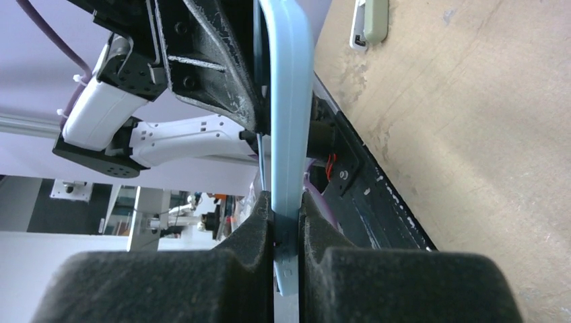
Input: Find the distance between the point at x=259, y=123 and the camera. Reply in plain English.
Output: It's about 0.14 m away.
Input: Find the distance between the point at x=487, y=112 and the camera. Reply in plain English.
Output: It's about 0.25 m away.
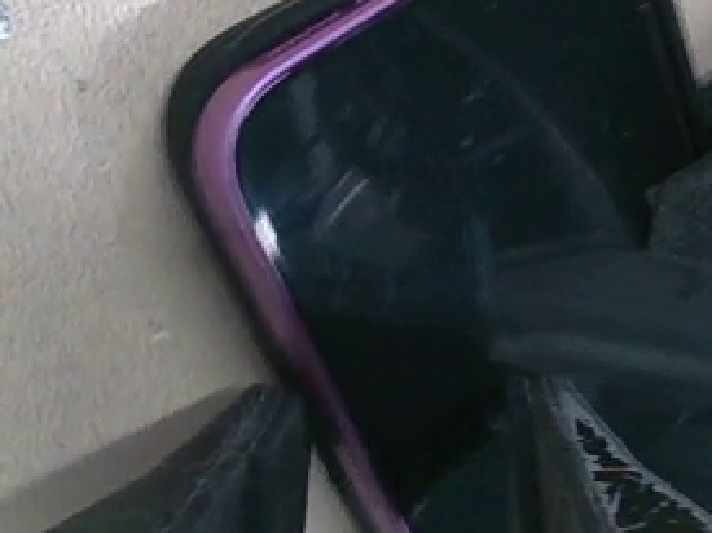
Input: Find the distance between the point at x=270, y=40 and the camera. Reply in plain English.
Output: It's about 0.13 m away.
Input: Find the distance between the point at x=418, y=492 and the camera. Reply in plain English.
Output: It's about 0.16 m away.
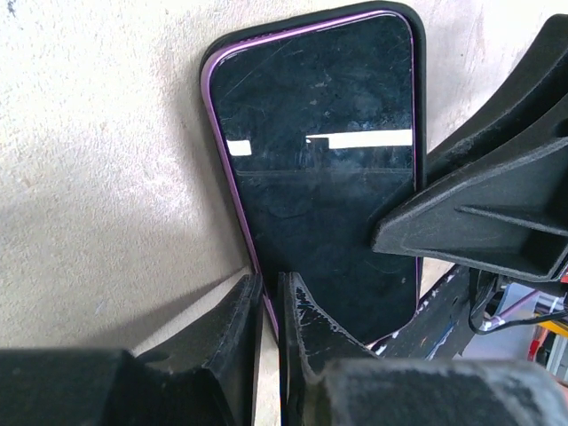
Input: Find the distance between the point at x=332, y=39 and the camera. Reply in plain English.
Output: It's about 0.12 m away.
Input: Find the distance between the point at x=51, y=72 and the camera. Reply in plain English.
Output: It's about 0.10 m away.
